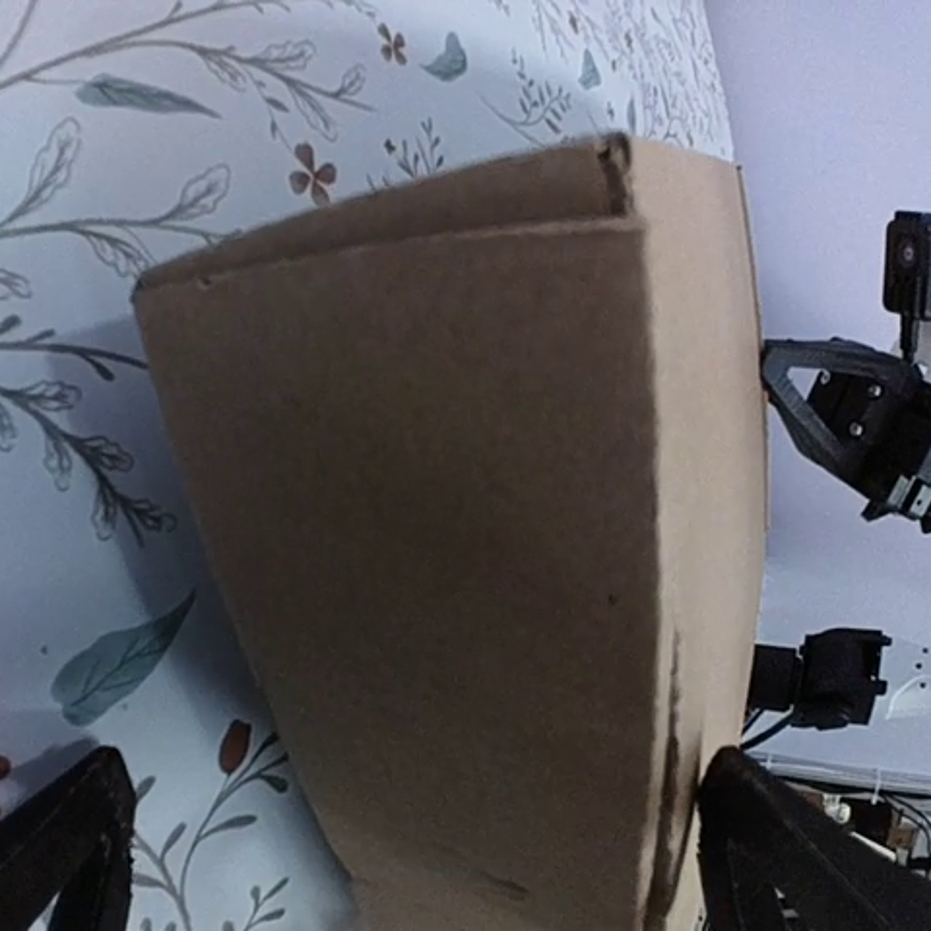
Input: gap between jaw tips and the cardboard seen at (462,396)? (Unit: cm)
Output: 6.7 cm
